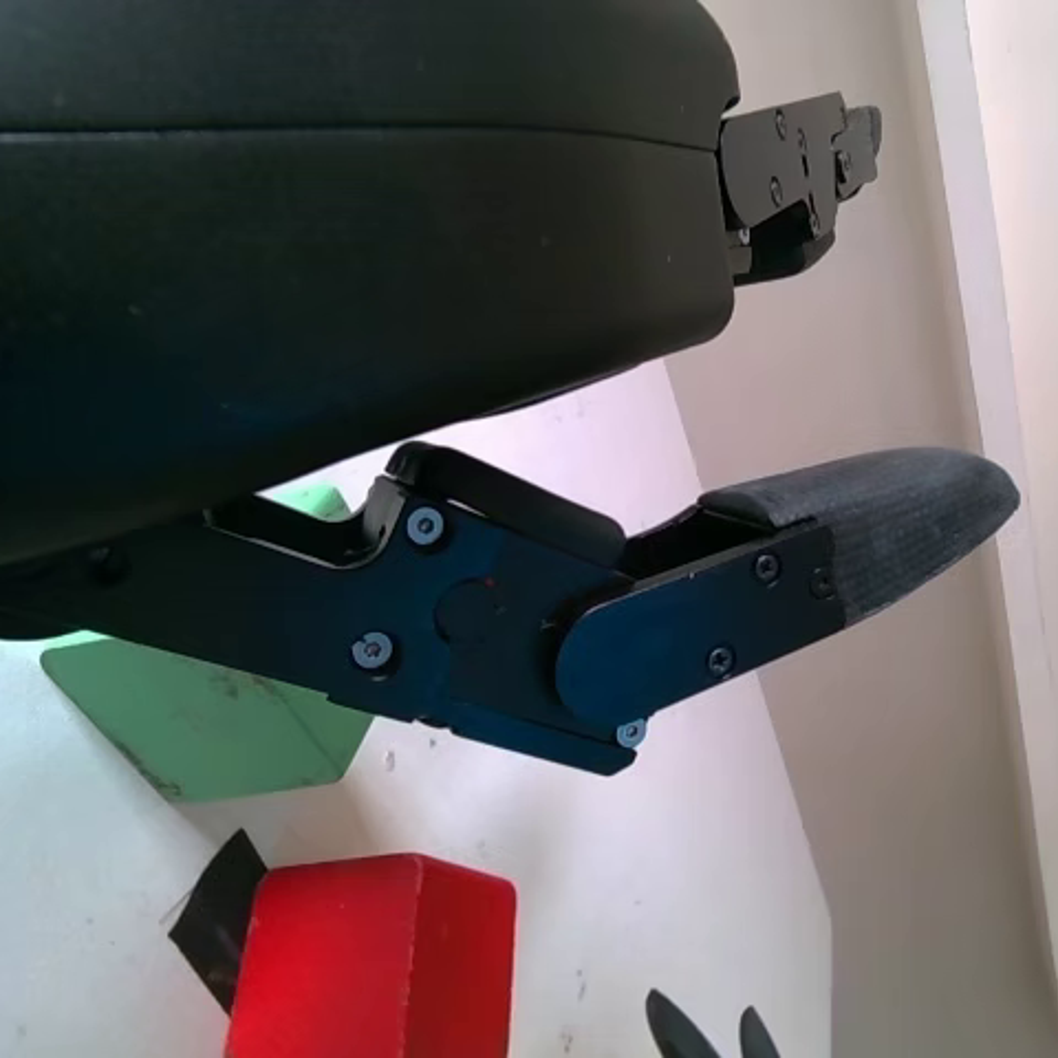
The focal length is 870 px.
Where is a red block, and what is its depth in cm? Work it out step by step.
Location: (380, 957)
Endpoints: (245, 956), (512, 956)
Apparent size = 512 − 245 = 267 px
Real size ≈ 6.3 cm
Depth = focal length × real size ÷ apparent size = 870 × 6.3 ÷ 267 = 20.5 cm
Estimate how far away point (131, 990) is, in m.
0.172
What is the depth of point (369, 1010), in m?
0.186
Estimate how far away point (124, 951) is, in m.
0.173
